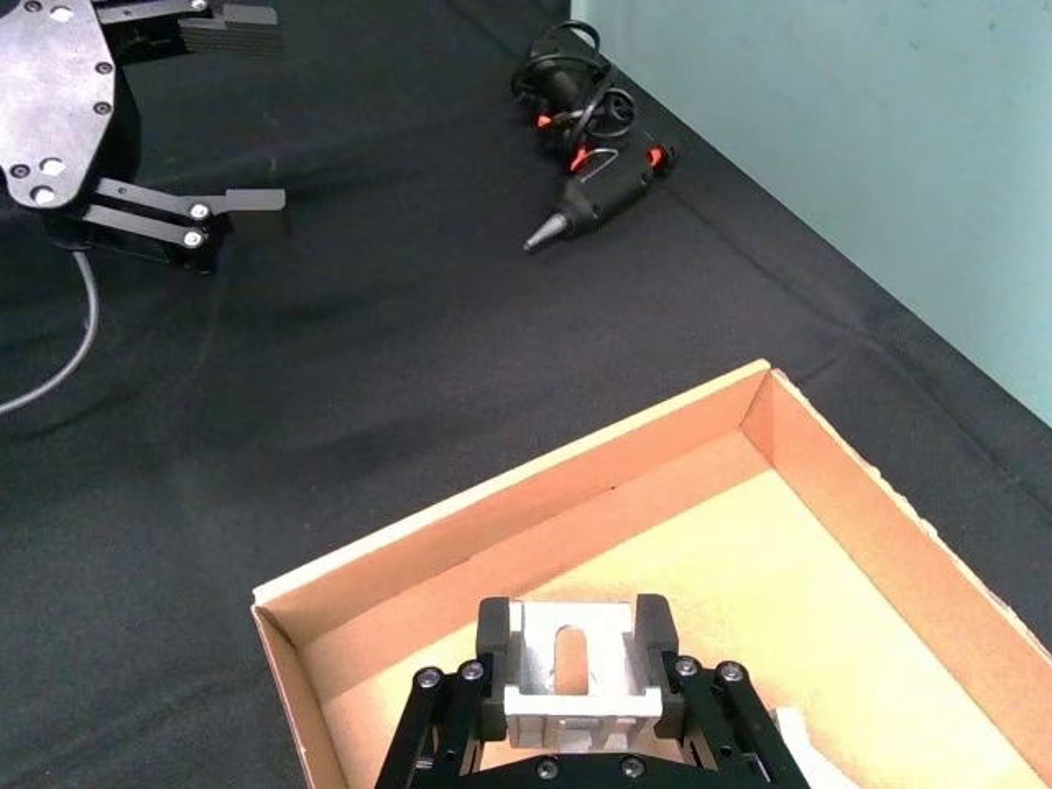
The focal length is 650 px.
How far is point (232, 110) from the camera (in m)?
0.40
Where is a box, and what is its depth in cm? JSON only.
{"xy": [725, 502], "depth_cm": 25.9}
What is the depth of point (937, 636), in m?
0.22
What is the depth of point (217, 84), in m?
0.42
